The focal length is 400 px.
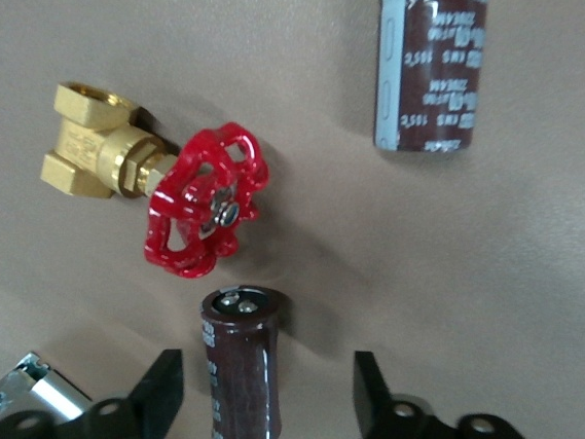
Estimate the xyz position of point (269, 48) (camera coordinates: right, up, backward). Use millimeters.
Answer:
(-8, 58, -138)

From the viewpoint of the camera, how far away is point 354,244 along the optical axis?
6.07 inches

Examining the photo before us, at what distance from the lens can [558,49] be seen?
5.08 inches

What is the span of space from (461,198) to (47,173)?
145mm

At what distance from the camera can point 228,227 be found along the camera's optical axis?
136 millimetres

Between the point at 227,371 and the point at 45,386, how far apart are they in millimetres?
102

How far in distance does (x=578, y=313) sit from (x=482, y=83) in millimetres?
96

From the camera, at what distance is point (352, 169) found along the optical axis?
0.146 metres

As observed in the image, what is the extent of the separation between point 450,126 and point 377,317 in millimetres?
83

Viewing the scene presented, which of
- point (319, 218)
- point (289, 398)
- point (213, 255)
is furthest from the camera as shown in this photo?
point (289, 398)

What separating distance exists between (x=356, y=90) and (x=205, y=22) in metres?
0.057

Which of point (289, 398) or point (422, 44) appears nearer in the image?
point (422, 44)

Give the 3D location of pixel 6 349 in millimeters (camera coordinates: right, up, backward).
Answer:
(-137, -62, -187)

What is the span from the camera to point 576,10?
0.412 ft

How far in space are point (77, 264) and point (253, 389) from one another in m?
0.092

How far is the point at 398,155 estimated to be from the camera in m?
0.143

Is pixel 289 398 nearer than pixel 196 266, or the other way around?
pixel 196 266

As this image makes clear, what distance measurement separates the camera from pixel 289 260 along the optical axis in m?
0.159

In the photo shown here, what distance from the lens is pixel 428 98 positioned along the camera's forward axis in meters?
0.111

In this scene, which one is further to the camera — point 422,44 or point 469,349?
point 469,349

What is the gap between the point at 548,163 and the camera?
139 millimetres

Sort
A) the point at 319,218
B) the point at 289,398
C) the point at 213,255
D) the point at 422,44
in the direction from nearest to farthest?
the point at 422,44, the point at 213,255, the point at 319,218, the point at 289,398

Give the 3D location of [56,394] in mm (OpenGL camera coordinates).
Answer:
(-111, -82, -183)
